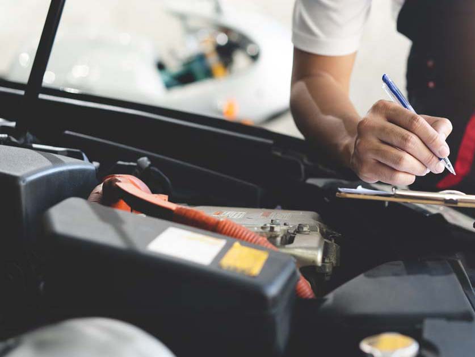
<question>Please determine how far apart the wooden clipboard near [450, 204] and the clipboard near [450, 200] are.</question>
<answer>0.7 cm</answer>
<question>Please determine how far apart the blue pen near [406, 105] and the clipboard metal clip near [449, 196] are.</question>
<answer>20.9 cm</answer>
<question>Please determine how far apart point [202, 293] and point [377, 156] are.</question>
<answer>40.4 cm</answer>
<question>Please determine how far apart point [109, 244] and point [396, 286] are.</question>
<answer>25.8 cm</answer>
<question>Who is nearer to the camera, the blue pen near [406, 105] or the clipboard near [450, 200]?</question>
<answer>the clipboard</answer>
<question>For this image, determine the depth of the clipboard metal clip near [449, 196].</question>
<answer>79.0 cm</answer>
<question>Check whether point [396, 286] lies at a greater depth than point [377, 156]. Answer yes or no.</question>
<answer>no</answer>
